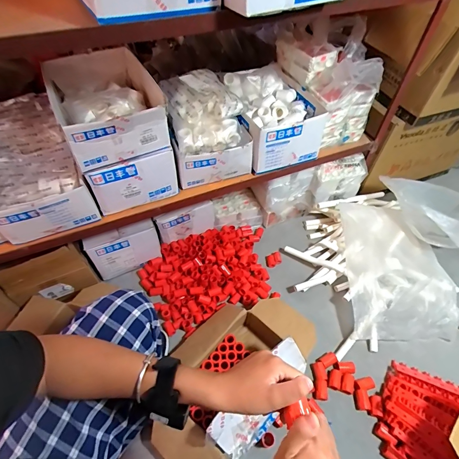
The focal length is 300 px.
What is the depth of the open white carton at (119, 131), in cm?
68.2
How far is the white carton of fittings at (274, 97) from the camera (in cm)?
86.9
